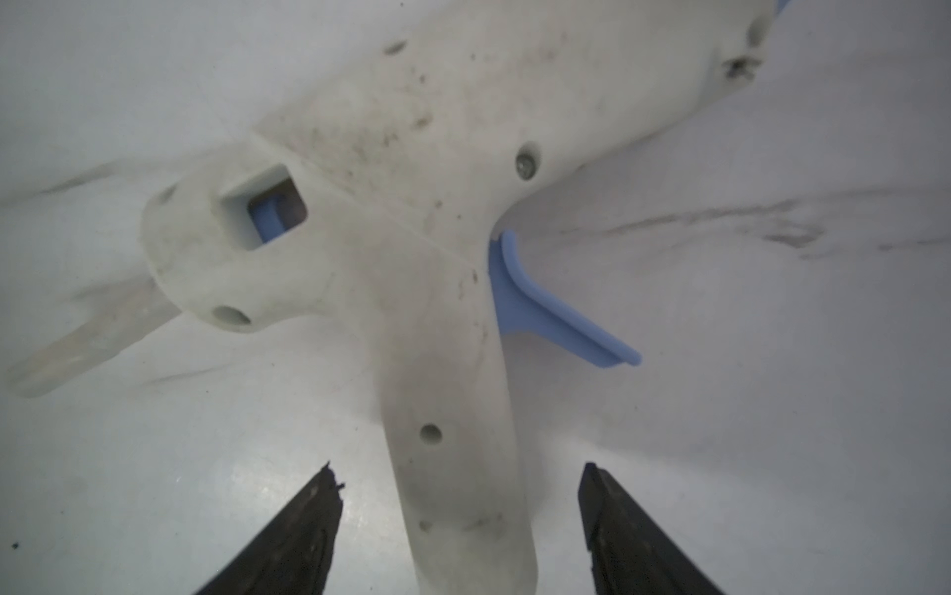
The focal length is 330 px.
The arm's lateral step to align the jaws with the blue trigger at (546, 309) is 0.021 metres to the right.
The approach depth from the fingertips to the blue trigger at (546, 309) is about 0.014 metres.
In the eye-in-hand camera, the up/down gap between the gripper's aim and the blue trigger at (546, 309) is 0.047 metres up.
